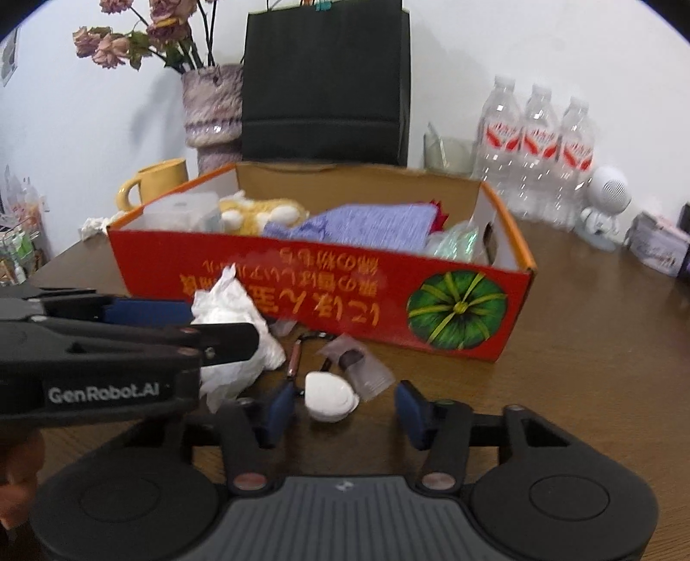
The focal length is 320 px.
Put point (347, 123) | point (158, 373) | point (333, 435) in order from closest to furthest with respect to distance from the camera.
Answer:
point (158, 373) → point (333, 435) → point (347, 123)

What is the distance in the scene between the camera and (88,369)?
2.47 inches

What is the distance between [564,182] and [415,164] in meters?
0.258

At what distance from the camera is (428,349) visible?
0.207 m

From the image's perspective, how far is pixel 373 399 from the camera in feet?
0.588

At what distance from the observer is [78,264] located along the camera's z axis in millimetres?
330

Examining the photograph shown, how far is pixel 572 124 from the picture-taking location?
13.35 inches

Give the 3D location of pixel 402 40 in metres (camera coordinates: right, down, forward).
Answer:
(0.073, -0.352, 0.302)

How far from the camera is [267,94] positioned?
400mm

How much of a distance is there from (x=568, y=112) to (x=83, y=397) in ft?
2.000

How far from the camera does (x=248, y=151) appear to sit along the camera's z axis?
461mm

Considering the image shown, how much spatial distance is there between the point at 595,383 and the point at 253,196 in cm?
45.0

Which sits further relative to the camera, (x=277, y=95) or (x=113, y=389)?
(x=277, y=95)

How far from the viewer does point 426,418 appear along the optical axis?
0.092 meters

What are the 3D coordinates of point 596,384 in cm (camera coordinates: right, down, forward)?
(18.6, 5.4, 18.1)

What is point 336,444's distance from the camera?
156 mm

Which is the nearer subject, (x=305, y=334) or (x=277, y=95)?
(x=305, y=334)

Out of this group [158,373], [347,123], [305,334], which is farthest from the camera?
[347,123]

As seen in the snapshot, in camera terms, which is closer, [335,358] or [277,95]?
[335,358]

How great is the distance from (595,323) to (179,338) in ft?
1.072

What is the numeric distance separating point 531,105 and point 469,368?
1.445 feet

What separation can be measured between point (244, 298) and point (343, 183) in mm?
248

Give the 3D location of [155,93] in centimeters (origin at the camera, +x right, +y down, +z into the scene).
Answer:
(-46.9, -53.3, 54.7)
